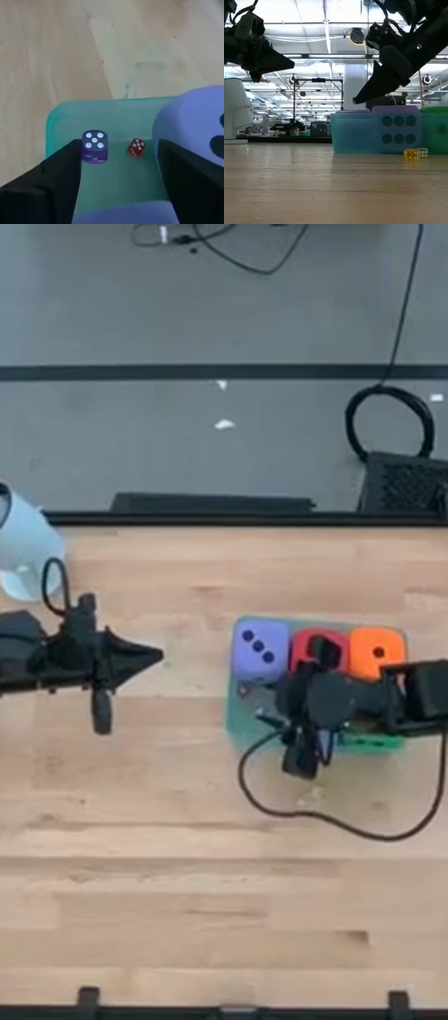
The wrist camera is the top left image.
* **remaining gripper advance to the flat translucent teal tray at (67, 118):** 10.1 centimetres
* **remaining gripper advance to the tiny red die at (136, 147):** 8.2 centimetres
* **the small translucent purple die at (94, 147) L-R distance from jaws:** 1.3 centimetres left
* **alignment offset from the gripper's centerline to the tiny red die at (136, 147):** 2.6 centimetres right, 4.9 centimetres down
